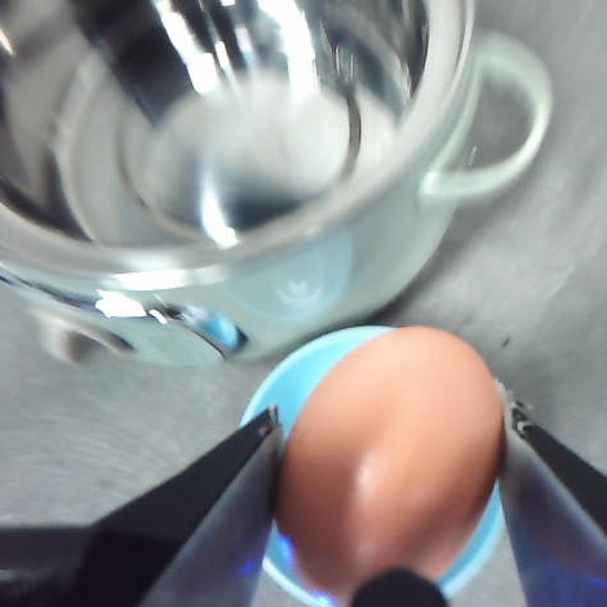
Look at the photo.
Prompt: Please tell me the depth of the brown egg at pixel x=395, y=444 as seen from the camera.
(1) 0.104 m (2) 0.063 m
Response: 1

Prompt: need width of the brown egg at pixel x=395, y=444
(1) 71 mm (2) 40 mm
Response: 2

